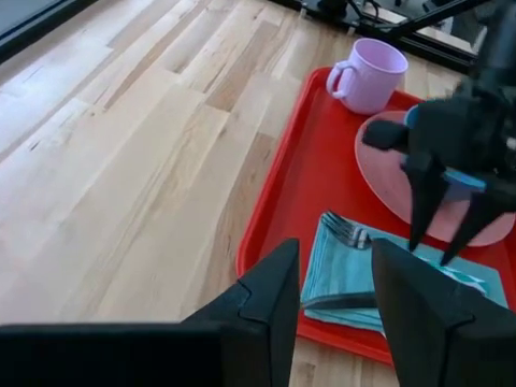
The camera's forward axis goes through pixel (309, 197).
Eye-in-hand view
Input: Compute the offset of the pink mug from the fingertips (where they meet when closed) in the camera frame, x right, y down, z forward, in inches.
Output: (3.0, -7.5, 15.0)
